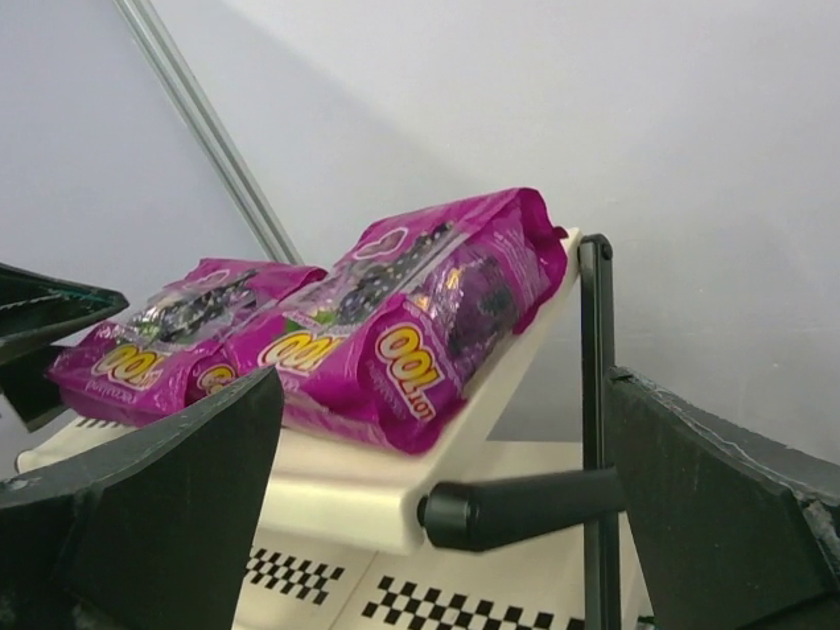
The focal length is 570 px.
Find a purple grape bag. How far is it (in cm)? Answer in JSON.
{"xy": [381, 338], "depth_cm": 23.9}
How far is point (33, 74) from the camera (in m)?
0.62
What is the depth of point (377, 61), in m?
0.58
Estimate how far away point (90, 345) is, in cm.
38.5
